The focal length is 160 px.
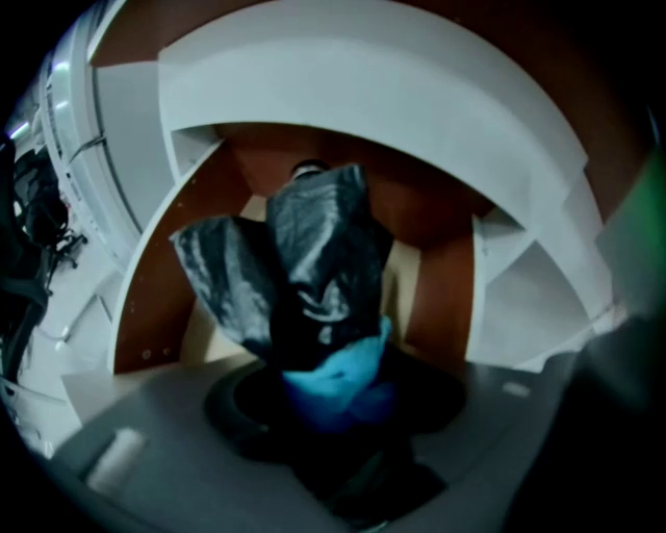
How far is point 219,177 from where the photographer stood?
14.0cm

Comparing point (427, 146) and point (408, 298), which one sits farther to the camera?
point (408, 298)

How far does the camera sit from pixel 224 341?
0.151 meters

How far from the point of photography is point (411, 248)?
210 millimetres

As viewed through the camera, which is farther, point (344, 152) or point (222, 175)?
point (222, 175)

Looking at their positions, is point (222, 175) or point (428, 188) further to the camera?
point (222, 175)

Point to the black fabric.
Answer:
[311,264]

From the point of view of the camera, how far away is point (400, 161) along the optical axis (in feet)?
0.356

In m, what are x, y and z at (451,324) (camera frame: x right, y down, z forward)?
(0.099, 0.049, 0.110)

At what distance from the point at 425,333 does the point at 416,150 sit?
16.1 cm

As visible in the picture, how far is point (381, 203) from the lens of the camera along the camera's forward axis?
0.521ft

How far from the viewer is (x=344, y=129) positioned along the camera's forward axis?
0.065 meters

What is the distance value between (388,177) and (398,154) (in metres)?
0.025

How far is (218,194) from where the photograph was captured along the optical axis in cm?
14.9

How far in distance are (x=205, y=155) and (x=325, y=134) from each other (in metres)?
0.127

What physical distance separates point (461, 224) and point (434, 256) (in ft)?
0.170

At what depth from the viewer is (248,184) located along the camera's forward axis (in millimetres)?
187

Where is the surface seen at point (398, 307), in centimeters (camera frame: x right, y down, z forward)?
(8.2, 5.2, 18.8)
